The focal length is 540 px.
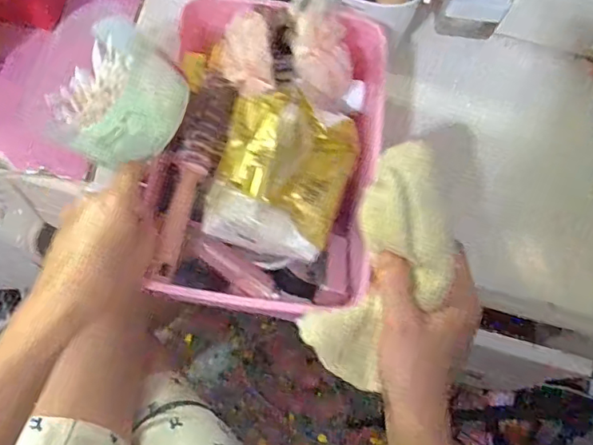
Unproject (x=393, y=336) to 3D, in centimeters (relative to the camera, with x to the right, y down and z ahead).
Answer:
(6.2, 7.6, 37.7)

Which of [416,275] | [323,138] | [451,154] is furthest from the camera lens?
[451,154]

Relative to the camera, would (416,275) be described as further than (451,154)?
No

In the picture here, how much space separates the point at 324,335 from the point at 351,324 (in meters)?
0.021

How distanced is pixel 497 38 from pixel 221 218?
37.7 centimetres

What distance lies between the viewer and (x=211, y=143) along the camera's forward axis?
454 mm

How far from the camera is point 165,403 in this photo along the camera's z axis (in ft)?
1.923

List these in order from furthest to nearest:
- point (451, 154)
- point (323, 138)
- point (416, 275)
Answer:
1. point (451, 154)
2. point (323, 138)
3. point (416, 275)

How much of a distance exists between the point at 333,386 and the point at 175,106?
1.142 feet

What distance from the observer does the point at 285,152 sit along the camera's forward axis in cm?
42.3

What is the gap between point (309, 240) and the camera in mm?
406

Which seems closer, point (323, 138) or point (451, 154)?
point (323, 138)

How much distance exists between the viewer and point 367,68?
1.612 feet

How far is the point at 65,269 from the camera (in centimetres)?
32.9

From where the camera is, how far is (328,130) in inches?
17.11

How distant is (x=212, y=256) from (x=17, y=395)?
171 mm

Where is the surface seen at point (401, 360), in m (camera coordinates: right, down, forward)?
(0.067, 0.092, 0.376)

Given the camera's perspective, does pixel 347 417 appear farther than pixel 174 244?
Yes

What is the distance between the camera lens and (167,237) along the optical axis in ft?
1.418

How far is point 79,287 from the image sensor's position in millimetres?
328

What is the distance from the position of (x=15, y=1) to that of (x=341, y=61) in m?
0.341

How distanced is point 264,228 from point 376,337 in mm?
108

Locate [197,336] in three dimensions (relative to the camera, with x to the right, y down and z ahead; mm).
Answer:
(-118, 131, 616)
